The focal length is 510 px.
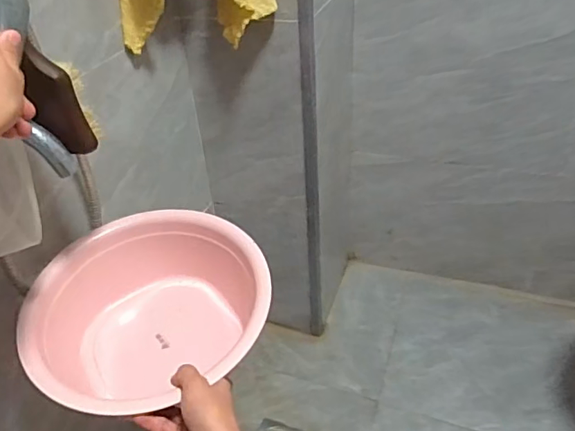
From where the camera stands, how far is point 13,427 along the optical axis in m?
0.644

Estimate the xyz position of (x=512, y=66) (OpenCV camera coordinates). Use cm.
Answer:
(43.4, -29.3, 101.3)

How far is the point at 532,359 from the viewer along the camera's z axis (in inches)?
45.03

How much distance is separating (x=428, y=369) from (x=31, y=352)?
833 mm

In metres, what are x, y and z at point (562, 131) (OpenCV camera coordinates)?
(0.548, -0.172, 1.059)

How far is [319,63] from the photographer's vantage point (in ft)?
2.755

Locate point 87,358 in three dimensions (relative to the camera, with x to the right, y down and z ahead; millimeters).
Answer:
(-250, 176, 617)

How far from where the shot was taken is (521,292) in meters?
1.263

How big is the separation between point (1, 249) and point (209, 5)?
1.744 feet

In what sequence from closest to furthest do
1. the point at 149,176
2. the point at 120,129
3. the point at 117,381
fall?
the point at 117,381 → the point at 120,129 → the point at 149,176

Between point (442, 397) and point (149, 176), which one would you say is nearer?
point (149, 176)

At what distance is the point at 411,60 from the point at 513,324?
639mm

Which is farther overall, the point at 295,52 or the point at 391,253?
the point at 391,253

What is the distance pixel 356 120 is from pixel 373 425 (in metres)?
0.633

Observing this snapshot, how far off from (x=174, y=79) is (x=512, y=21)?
634 millimetres

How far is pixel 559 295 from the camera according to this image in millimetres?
1246

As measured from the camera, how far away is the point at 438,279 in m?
1.300

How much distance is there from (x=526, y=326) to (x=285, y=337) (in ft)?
1.773

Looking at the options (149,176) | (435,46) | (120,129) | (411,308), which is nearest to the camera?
(120,129)

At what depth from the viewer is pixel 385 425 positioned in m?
1.032

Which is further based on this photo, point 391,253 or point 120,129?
point 391,253

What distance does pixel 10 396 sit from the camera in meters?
0.622

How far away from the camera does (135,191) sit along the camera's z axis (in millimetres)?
811
